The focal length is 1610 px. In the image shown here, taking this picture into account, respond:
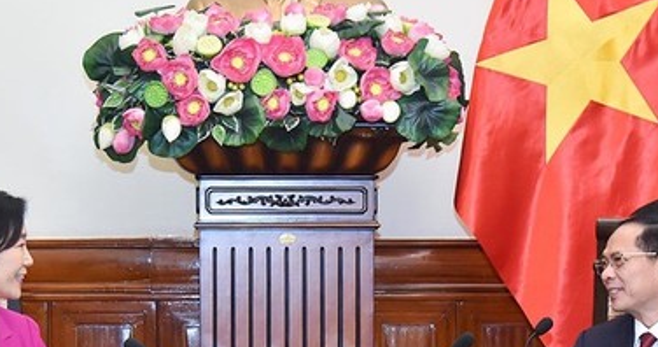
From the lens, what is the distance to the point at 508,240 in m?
4.52

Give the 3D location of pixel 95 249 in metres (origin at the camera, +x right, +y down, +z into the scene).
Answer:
(-0.71, 0.23, 4.89)

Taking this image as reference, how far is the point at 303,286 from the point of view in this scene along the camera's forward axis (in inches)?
147

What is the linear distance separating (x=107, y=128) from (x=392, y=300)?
5.34 ft

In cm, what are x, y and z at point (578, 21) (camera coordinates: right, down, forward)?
(69, -42, 449)

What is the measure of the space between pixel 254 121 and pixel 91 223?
66.3 inches

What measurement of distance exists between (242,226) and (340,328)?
0.33 meters

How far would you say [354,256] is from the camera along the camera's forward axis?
3729 mm

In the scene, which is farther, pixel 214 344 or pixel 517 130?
pixel 517 130

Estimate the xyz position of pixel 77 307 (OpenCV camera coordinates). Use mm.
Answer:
(-764, 407, 4881)

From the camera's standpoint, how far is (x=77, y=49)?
198 inches

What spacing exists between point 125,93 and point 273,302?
0.60 m

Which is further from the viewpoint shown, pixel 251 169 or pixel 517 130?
pixel 517 130

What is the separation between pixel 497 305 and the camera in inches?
194

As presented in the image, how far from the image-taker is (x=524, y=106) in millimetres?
4477

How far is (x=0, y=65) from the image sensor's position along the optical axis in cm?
501

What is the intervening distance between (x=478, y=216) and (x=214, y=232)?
105cm

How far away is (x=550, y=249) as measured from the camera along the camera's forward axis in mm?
4476

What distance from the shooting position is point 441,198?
512cm

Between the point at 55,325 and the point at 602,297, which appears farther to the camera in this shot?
the point at 55,325

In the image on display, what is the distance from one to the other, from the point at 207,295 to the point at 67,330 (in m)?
1.31
